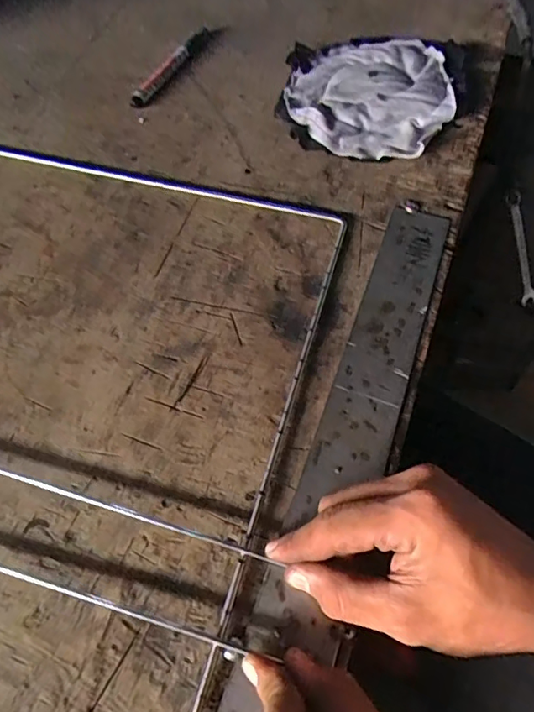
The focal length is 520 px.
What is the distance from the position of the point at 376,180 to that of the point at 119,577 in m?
0.35

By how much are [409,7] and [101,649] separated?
0.64m

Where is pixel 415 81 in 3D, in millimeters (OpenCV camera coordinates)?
(133, -245, 468)

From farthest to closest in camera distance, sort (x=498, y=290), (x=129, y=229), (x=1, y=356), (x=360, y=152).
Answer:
(x=498, y=290)
(x=360, y=152)
(x=129, y=229)
(x=1, y=356)

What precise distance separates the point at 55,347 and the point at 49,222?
4.69 inches

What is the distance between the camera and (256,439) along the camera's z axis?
0.32 m

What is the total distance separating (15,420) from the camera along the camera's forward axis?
0.33 meters

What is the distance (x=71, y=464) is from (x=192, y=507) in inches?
3.11

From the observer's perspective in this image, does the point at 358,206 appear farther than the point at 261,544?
Yes

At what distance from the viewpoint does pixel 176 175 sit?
44.3 centimetres

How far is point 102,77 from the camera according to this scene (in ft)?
1.70

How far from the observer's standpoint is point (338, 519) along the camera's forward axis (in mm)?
244

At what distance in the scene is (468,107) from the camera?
0.47 metres

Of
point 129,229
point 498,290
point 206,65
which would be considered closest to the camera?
point 129,229

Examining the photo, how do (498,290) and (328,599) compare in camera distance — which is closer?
(328,599)

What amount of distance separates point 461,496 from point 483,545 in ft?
0.09

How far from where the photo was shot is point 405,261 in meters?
0.39

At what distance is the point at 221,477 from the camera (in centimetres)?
30.9

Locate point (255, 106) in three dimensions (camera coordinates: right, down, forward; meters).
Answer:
(-0.010, -0.230, 0.482)

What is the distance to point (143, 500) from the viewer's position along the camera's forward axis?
11.88 inches

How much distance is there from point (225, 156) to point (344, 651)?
1.235 feet

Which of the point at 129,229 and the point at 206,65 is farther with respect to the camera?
the point at 206,65

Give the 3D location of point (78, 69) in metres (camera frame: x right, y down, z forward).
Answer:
(-0.188, -0.285, 0.521)
